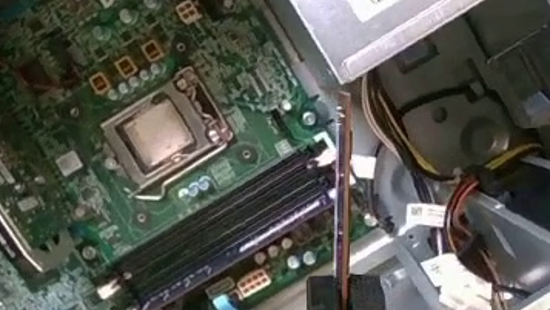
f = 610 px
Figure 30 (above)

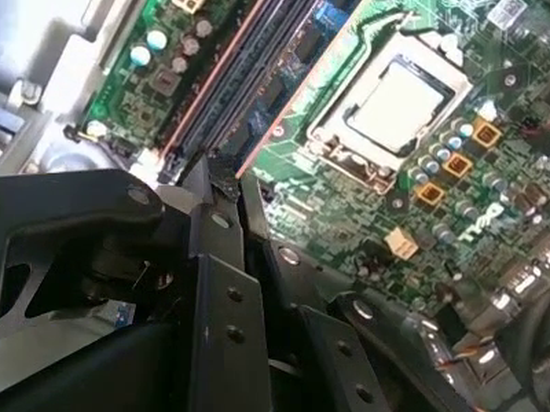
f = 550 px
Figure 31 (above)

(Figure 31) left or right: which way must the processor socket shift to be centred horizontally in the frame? Left.
